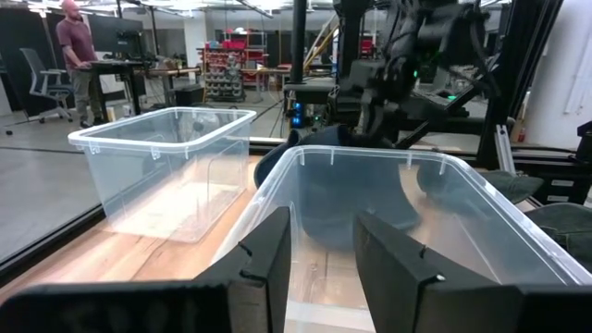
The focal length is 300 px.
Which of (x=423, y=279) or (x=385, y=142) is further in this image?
(x=385, y=142)

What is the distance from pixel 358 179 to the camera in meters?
0.35

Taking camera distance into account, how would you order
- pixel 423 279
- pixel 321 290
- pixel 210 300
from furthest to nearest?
pixel 321 290
pixel 423 279
pixel 210 300

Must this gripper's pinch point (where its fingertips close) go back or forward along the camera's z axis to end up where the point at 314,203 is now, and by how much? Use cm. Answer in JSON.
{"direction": "forward", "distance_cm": 25.5}

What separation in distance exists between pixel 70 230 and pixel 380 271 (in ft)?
1.74

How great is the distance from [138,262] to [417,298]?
0.44 m

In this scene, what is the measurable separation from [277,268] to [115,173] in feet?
1.46

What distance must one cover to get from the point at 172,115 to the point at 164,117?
1.15 inches

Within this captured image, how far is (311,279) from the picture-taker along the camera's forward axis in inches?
13.64

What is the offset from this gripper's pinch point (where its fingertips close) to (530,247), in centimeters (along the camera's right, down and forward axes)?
(13.0, 2.8, 7.0)

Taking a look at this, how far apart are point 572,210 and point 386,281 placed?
526mm

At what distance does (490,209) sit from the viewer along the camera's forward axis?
226 mm

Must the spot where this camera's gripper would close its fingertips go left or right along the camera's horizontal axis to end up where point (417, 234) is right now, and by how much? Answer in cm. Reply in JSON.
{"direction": "right", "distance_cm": 12.5}

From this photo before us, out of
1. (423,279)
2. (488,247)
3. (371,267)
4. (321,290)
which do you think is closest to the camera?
(423,279)

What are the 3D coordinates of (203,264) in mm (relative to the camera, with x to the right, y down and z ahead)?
(-130, 130, 408)

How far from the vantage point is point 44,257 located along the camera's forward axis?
419 millimetres

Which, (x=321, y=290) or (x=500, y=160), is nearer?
(x=321, y=290)

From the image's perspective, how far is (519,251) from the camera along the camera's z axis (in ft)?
0.62

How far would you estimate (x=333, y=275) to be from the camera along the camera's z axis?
1.163ft

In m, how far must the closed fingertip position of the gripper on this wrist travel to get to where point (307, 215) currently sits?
0.26

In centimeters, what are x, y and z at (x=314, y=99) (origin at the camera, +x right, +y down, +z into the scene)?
(6.3, -28.6, 123.1)

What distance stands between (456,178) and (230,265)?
0.28 metres

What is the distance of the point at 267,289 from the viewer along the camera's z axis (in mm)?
61

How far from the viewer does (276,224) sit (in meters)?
0.09

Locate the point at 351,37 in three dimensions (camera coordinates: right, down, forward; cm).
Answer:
(11.7, -28.9, 65.5)

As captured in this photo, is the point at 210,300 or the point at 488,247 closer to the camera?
the point at 210,300

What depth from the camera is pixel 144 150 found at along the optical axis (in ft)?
1.31
